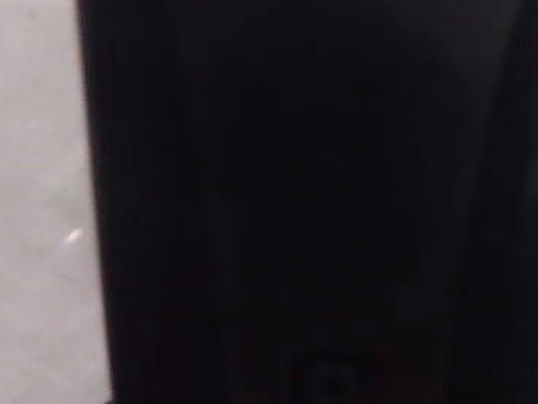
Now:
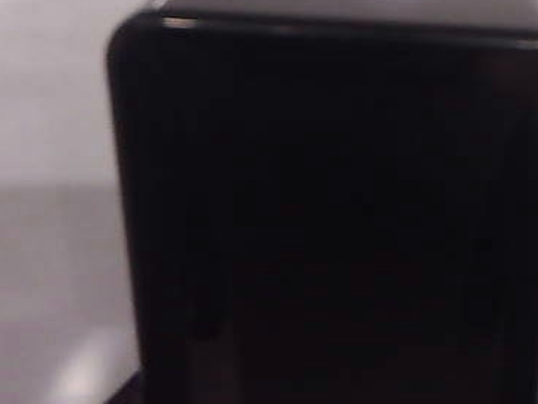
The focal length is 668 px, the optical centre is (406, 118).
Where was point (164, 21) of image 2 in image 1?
on the gripper
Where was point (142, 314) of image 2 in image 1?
on the gripper
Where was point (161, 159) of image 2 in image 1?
on the gripper
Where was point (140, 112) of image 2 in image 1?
on the gripper
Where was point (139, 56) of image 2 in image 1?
on the gripper
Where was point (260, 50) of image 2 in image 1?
on the gripper
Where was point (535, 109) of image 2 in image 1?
on the gripper
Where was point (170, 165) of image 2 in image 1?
on the gripper
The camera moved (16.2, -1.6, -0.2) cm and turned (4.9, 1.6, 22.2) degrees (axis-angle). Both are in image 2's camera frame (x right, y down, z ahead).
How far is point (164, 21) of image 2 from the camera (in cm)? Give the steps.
In image 1: it moves with the camera, so can't triangulate
Depth ≈ 6.5 cm
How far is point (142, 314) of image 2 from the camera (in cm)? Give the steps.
In image 1: it moves with the camera, so can't triangulate
Depth ≈ 7.6 cm
